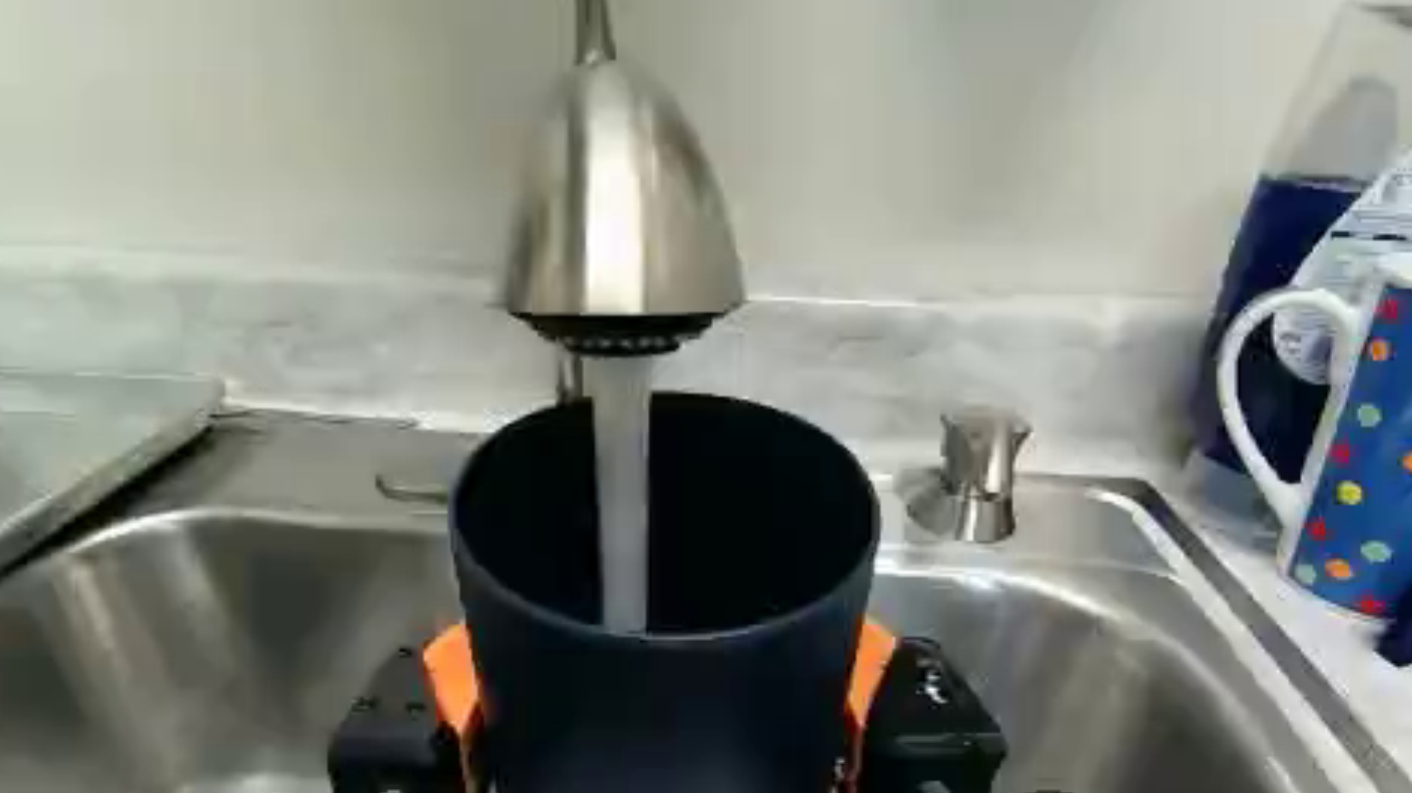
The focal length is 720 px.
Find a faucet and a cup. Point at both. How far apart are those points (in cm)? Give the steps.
Faucet: pixel (959, 500), depth ≈ 36.7 cm
Cup: pixel (752, 518), depth ≈ 15.3 cm
Offset in the image plane ≈ 13.4 cm
Depth offset = 36.7 - 15.3 = 21.4 cm
Total distance = √(offset in the image plane² + depth offset²) = √(13.4² + 21.4²) = 25.2 cm
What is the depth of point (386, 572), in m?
0.391
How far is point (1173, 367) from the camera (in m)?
0.415
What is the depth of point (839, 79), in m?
0.387
